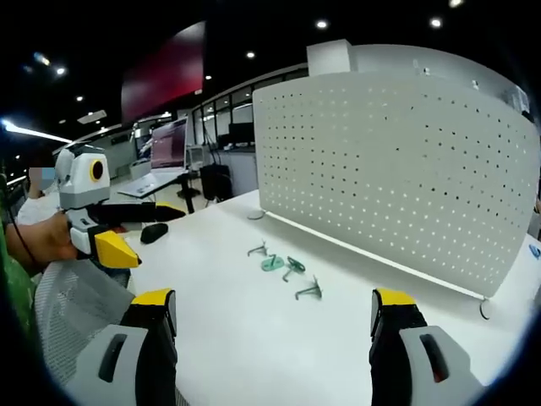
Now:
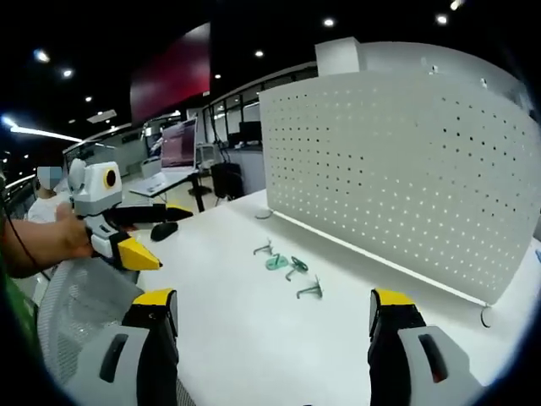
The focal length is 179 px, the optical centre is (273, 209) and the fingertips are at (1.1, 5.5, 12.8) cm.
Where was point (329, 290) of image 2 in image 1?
[328, 290]
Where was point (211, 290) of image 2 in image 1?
[205, 292]
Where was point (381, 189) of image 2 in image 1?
[378, 187]
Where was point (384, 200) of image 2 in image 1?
[380, 197]
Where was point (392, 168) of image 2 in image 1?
[389, 166]
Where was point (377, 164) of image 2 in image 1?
[373, 162]
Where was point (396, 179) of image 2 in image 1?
[393, 177]
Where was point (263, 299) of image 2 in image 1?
[260, 301]
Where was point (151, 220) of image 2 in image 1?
[140, 219]
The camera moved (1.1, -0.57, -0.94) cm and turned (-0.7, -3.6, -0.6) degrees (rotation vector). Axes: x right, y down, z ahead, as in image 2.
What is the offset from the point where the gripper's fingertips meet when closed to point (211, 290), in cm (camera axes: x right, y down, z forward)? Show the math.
Match in image 1: (205, 292)
Lens distortion: too large to triangulate
Depth ~ 29.5 cm
Right of the camera ~ -11.5 cm
Down from the camera ~ 15.1 cm
Offset = (right, down, depth) - fingertips = (-11.5, 15.1, 29.5) - (1.1, 5.5, 12.8) = (-12.6, 9.6, 16.7) cm
Would the fingertips close on that exact spot? no
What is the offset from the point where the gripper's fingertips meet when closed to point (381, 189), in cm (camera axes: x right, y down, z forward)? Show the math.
Match in image 1: (378, 187)
Lens distortion: too large to triangulate
Depth ~ 28.3 cm
Right of the camera ~ 19.8 cm
Down from the camera ~ -3.7 cm
Offset = (right, down, depth) - fingertips = (19.8, -3.7, 28.3) - (1.1, 5.5, 12.8) = (18.7, -9.2, 15.5) cm
Would the fingertips close on that exact spot? no
